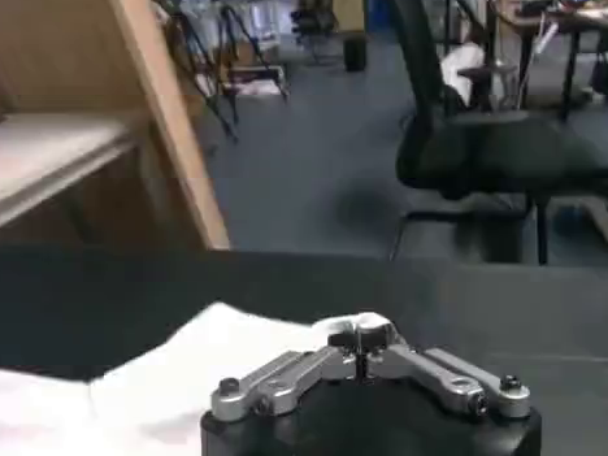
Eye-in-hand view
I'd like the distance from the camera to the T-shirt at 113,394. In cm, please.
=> 29.8 cm.
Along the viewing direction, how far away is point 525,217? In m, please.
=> 1.944 m.
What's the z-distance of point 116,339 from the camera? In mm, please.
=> 361 mm.
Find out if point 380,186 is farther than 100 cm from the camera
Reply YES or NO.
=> YES.
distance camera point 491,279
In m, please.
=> 0.344 m.
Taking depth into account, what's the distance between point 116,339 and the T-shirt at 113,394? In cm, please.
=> 7.1 cm.
